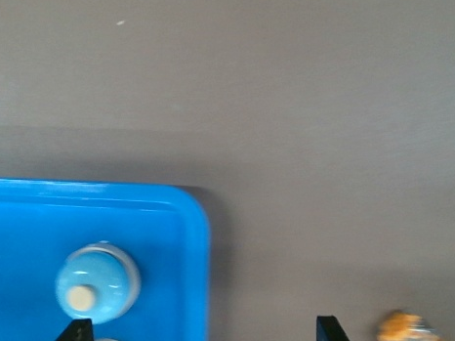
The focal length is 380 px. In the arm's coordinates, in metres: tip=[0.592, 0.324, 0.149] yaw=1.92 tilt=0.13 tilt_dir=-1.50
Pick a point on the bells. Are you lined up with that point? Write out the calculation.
Bells: pixel (97, 281)
Going straight down, the gripper lands at: (237, 243)
Gap right in the image ≈ -0.105 m
Gap up in the image ≈ -0.023 m
Image right, in the arm's axes = (cos(yaw), sin(yaw)) = (cos(1.92), sin(1.92)) = (-0.342, 0.940)
Image up, in the arm's axes = (-sin(yaw), cos(yaw)) = (-0.940, -0.342)
Move = gap right × image right + gap up × image up = -0.105 × (-0.342, 0.940) + (-0.023) × (-0.940, -0.342) = (0.058, -0.091) m
New position = tip + move = (0.592, 0.324) + (0.058, -0.091) = (0.650, 0.233) m
Length of the move = √(0.058² + (-0.091)²) = 0.108 m
Lined up (within 0.02 m)? 0.108 ≥ 0.02, so no
